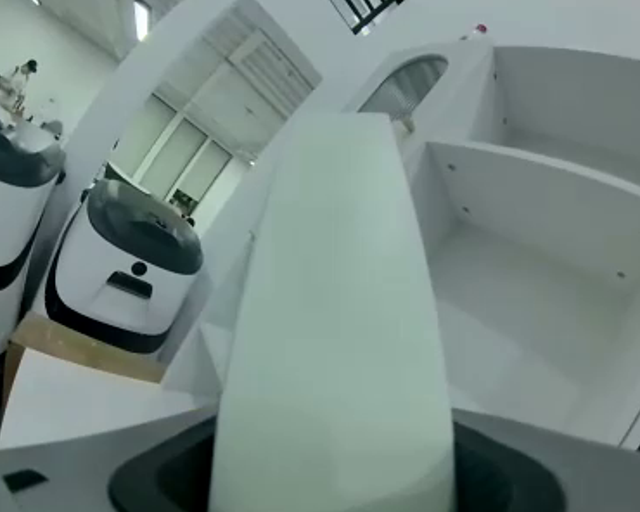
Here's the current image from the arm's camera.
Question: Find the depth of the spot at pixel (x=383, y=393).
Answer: That's 67 millimetres.

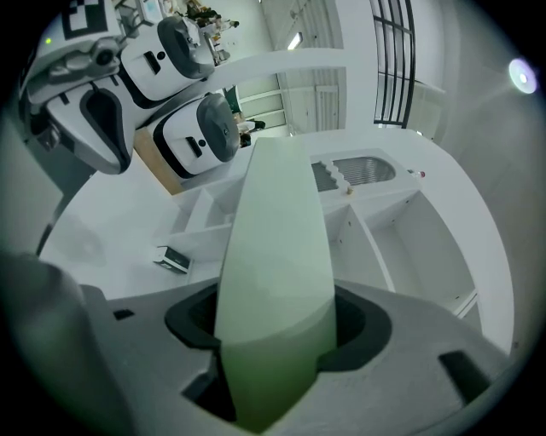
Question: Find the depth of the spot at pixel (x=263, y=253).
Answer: That's 77 millimetres.

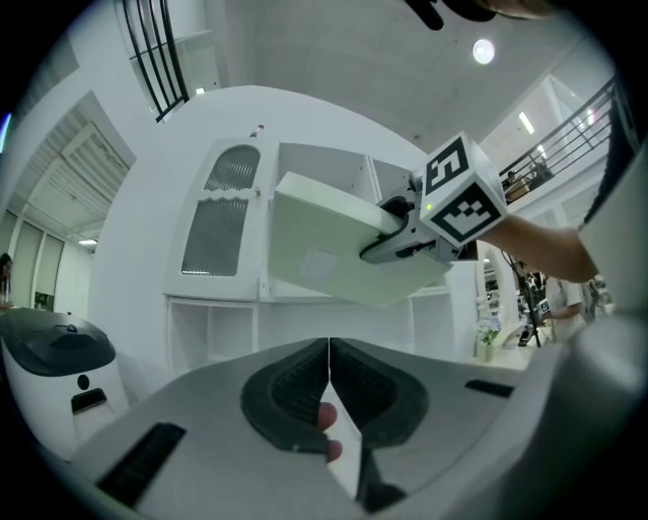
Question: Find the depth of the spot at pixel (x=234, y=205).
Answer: That's 427 millimetres.

